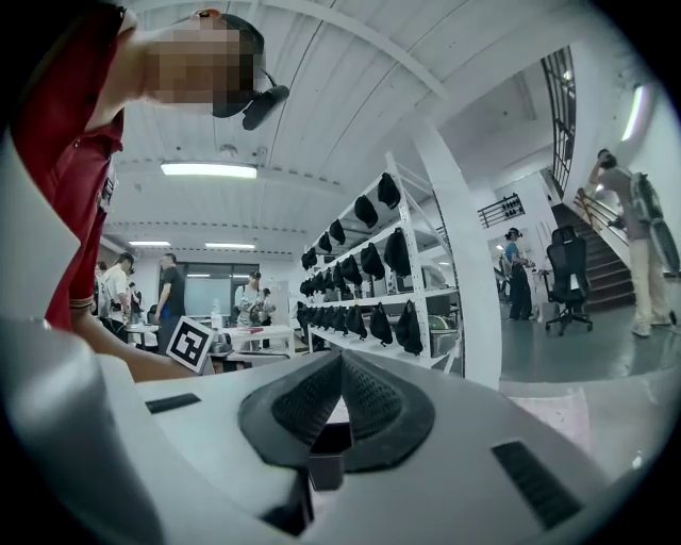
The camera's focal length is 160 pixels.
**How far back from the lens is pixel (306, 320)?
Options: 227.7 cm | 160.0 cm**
227.7 cm

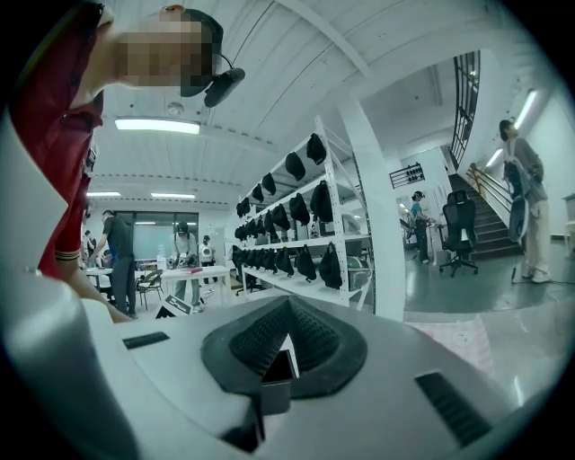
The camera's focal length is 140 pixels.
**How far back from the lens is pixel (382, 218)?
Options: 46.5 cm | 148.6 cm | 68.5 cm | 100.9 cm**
100.9 cm

